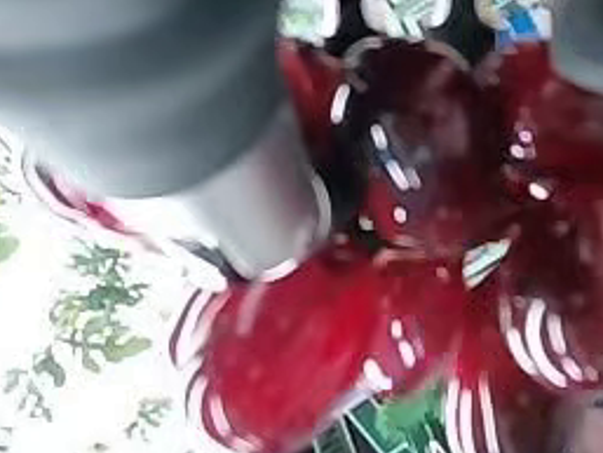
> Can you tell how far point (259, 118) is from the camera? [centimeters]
That's 8.0 cm.
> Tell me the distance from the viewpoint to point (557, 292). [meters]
I'd say 0.108 m.
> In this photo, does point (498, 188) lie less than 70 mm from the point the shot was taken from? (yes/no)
no
